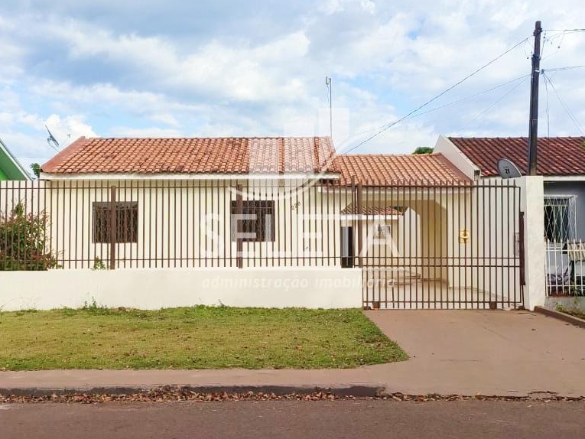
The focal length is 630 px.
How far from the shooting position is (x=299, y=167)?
14.9 metres

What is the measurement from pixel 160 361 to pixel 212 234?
746cm

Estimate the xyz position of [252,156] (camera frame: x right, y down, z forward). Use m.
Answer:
(-1.01, -1.60, 16.03)

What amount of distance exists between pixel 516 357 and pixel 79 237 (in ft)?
34.3

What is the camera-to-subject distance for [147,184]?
575 inches

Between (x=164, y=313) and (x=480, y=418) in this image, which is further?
(x=164, y=313)

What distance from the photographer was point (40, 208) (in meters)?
14.7

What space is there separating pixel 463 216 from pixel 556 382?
32.7 feet

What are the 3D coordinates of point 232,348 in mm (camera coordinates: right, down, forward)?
(-710, 1534, 7603)

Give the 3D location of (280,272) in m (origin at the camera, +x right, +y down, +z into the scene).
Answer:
(-0.21, 0.90, 10.80)

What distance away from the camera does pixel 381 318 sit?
1005cm

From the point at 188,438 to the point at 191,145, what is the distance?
13.1m

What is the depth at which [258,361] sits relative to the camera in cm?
693

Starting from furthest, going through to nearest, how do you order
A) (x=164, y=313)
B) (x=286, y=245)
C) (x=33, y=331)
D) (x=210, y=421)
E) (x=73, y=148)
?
(x=73, y=148) > (x=286, y=245) > (x=164, y=313) > (x=33, y=331) > (x=210, y=421)

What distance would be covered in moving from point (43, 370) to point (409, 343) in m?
4.34

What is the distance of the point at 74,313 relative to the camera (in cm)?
1025

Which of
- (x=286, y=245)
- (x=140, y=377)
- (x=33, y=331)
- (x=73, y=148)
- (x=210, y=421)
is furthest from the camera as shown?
(x=73, y=148)

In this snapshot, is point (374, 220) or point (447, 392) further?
point (374, 220)

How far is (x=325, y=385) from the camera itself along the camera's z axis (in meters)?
6.06

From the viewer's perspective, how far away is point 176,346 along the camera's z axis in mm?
7739

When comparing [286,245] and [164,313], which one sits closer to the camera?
[164,313]

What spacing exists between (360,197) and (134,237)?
570 cm

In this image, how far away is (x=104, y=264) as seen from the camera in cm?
1279
